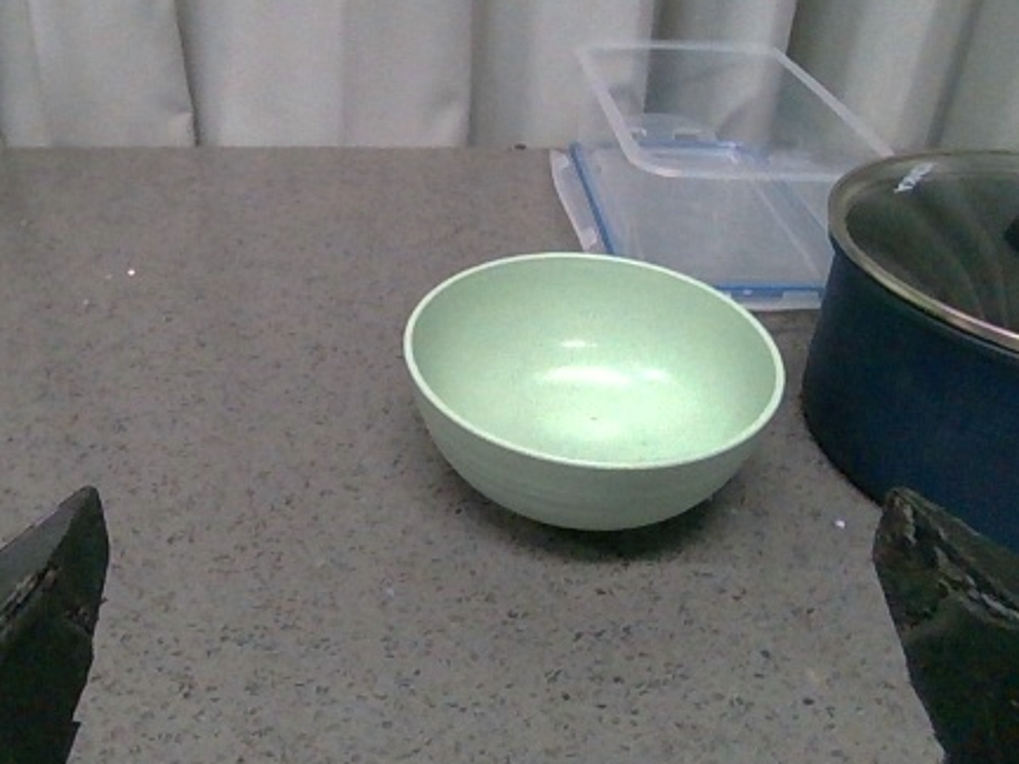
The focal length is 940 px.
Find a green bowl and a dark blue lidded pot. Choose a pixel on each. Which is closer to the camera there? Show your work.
Green bowl: at (595, 387), depth ≈ 40.2 cm
Dark blue lidded pot: at (996, 364), depth ≈ 30.0 cm
Comparison: 30.0 < 40.2
Closer: dark blue lidded pot
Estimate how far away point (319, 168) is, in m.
0.65
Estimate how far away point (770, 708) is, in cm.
28.3
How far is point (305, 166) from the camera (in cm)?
65.4
